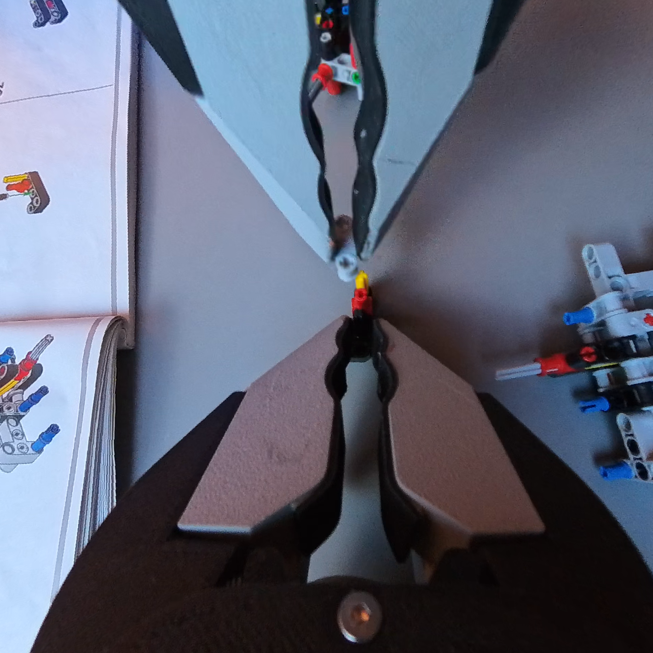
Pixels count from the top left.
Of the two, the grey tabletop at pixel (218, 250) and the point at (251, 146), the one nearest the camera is the point at (251, 146).
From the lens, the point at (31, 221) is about 19.0 cm away.
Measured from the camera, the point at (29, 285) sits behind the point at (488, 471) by 11.0 cm.
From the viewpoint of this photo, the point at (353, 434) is 14.2 cm away.
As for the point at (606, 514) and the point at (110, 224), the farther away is the point at (110, 224).
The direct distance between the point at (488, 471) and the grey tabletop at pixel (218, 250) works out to 14.8 cm.
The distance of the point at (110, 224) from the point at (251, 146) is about 11.9 cm.
